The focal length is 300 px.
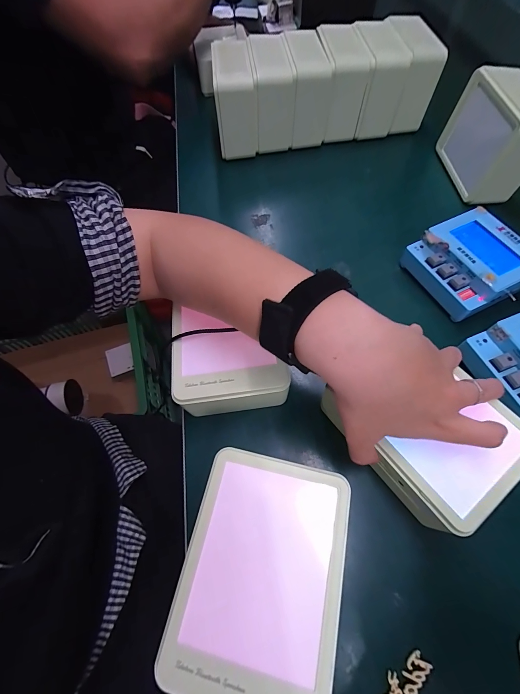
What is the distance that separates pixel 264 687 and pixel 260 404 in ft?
0.606

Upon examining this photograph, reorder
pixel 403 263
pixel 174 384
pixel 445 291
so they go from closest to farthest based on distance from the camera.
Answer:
pixel 174 384, pixel 445 291, pixel 403 263

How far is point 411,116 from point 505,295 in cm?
35.3

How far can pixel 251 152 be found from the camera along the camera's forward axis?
0.482 meters

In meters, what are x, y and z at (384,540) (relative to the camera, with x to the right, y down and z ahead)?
(0.102, 0.159, 0.247)

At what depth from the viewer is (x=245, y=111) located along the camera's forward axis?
0.430m

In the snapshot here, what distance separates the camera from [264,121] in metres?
0.449

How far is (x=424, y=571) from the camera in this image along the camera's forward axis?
231 mm

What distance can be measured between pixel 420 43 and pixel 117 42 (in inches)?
16.57

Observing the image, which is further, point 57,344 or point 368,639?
point 57,344

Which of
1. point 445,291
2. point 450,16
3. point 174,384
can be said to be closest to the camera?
point 174,384

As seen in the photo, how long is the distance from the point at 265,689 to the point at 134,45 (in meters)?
0.684

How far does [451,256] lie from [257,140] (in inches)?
13.39

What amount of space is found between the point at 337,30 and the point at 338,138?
5.90 inches

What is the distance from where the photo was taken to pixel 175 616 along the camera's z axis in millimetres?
189

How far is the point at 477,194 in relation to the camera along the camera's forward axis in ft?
1.311

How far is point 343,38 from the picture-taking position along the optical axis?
0.450m

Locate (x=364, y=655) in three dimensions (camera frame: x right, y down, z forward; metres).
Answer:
(0.073, 0.218, 0.211)

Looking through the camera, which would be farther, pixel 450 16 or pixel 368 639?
pixel 450 16

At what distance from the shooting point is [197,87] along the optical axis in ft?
1.990

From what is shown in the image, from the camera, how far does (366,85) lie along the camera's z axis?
429mm

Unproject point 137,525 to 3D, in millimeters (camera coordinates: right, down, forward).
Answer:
(-141, 205, 344)

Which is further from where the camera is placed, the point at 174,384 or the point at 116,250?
the point at 174,384
